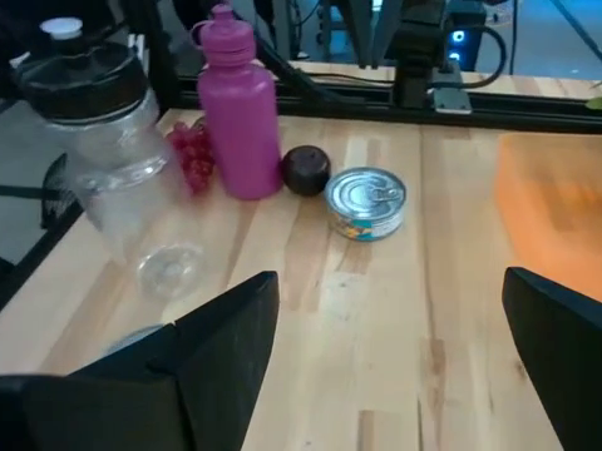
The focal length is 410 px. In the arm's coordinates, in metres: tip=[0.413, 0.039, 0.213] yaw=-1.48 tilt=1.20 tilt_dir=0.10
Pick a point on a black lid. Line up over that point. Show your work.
Black lid: at (83, 85)
Going straight down, the gripper lands: below the image
Error right in the image ~ -0.168 m
Error up in the image ~ 0.150 m
Image right, in the arm's axes = (cos(yaw), sin(yaw)) = (cos(-1.48), sin(-1.48)) = (0.091, -0.996)
Image up, in the arm's axes = (-sin(yaw), cos(yaw)) = (0.996, 0.091)
Move = error right * image right + error up * image up = -0.168 * (0.091, -0.996) + 0.150 * (0.996, 0.091) = (0.134, 0.181) m
Target = tip + move = (0.413, 0.039) + (0.134, 0.181) = (0.547, 0.220) m
Length of the move = sqrt(0.134**2 + 0.181**2) = 0.225 m
Already lined up (within 0.02 m)? 0.225 >= 0.02, so no
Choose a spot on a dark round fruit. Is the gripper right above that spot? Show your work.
Dark round fruit: at (306, 162)
Going straight down, the gripper lands: below the image
Error right in the image ~ -0.075 m
Error up in the image ~ 0.304 m
Image right, in the arm's axes = (cos(yaw), sin(yaw)) = (cos(-1.48), sin(-1.48)) = (0.091, -0.996)
Image up, in the arm's axes = (-sin(yaw), cos(yaw)) = (0.996, 0.091)
Move = error right * image right + error up * image up = -0.075 * (0.091, -0.996) + 0.304 * (0.996, 0.091) = (0.296, 0.102) m
Target = tip + move = (0.413, 0.039) + (0.296, 0.102) = (0.709, 0.141) m
Length of the move = sqrt(0.296**2 + 0.102**2) = 0.313 m
Lined up (within 0.02 m)? 0.313 >= 0.02, so no
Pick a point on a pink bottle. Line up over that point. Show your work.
Pink bottle: at (236, 85)
Going straight down, the gripper lands: below the image
Error right in the image ~ -0.129 m
Error up in the image ~ 0.295 m
Image right, in the arm's axes = (cos(yaw), sin(yaw)) = (cos(-1.48), sin(-1.48)) = (0.091, -0.996)
Image up, in the arm's axes = (-sin(yaw), cos(yaw)) = (0.996, 0.091)
Move = error right * image right + error up * image up = -0.129 * (0.091, -0.996) + 0.295 * (0.996, 0.091) = (0.282, 0.155) m
Target = tip + move = (0.413, 0.039) + (0.282, 0.155) = (0.695, 0.194) m
Length of the move = sqrt(0.282**2 + 0.155**2) = 0.322 m
Already lined up (within 0.02 m)? 0.322 >= 0.02, so no
